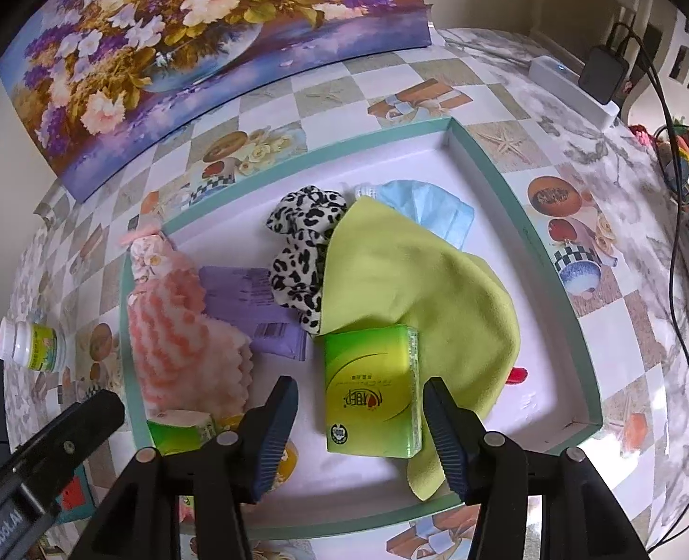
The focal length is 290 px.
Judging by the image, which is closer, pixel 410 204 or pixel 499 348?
pixel 499 348

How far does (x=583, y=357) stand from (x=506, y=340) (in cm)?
6.5

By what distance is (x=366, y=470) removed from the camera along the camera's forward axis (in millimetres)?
142

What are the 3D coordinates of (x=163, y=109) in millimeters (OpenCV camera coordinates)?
(-241, -233, 282)

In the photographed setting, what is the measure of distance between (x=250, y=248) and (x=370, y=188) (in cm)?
9.7

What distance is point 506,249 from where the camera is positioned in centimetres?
16.9

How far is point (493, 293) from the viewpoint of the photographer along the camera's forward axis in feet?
0.371

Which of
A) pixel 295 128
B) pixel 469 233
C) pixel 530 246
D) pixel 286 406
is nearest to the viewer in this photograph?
pixel 286 406

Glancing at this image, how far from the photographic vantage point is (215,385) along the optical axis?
0.482 ft

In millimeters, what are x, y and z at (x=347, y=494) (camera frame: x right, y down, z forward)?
(0, 126, 138)

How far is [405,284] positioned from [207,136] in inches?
11.58

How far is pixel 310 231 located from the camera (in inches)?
5.48

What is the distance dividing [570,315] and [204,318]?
203mm

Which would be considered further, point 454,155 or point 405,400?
point 454,155

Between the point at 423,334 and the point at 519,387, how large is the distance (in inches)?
2.89

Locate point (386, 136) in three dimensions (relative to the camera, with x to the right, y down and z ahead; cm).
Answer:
(2.9, -10.6, 19.4)

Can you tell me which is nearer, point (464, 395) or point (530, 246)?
point (464, 395)

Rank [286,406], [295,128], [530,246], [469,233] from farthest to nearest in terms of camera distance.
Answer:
[295,128] → [469,233] → [530,246] → [286,406]

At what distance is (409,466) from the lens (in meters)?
0.123

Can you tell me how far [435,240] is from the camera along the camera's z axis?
0.396 feet

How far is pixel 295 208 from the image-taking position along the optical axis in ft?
0.518

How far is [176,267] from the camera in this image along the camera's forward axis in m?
0.190

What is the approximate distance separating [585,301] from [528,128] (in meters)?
0.170
